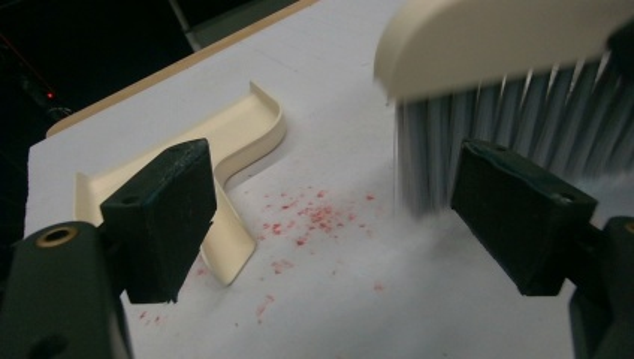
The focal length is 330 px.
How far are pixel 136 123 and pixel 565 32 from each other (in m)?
0.363

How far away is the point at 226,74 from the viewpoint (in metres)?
0.377

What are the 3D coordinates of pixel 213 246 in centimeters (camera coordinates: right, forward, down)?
(-6.0, 18.6, 3.8)

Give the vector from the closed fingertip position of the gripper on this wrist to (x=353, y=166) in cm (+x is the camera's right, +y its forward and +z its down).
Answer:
(2.0, 11.6, -0.4)

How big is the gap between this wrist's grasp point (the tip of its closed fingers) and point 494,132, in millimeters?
79

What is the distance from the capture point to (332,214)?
0.654 feet

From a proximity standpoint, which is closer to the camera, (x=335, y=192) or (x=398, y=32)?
(x=398, y=32)

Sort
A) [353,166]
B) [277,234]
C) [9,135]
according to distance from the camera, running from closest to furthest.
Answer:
[277,234]
[353,166]
[9,135]

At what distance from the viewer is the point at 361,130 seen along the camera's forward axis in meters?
0.248

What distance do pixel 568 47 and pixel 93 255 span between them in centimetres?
14.7

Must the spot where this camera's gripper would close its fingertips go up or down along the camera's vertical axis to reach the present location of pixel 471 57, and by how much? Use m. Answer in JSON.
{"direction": "up", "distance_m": 0.035}

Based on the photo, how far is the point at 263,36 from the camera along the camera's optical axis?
431mm

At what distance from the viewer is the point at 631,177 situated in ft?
0.557

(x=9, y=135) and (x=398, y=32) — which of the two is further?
(x=9, y=135)

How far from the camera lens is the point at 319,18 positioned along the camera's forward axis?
0.428 meters

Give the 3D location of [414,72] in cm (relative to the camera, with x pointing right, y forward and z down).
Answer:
(3.2, 10.6, -3.5)

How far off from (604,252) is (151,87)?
449mm

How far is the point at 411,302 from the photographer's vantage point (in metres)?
0.153

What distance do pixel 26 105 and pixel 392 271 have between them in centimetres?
169.9

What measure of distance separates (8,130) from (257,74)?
1.267 meters

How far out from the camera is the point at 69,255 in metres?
0.063

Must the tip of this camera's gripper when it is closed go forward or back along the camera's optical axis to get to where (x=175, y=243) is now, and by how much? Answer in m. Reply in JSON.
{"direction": "back", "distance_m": 0.027}

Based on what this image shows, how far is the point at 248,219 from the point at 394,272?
0.099 m

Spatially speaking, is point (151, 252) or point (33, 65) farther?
point (33, 65)

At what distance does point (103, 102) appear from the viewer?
0.433m

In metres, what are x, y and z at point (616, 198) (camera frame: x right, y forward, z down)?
(0.152, 0.164, 0.009)

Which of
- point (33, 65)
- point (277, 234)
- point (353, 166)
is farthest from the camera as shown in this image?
point (33, 65)
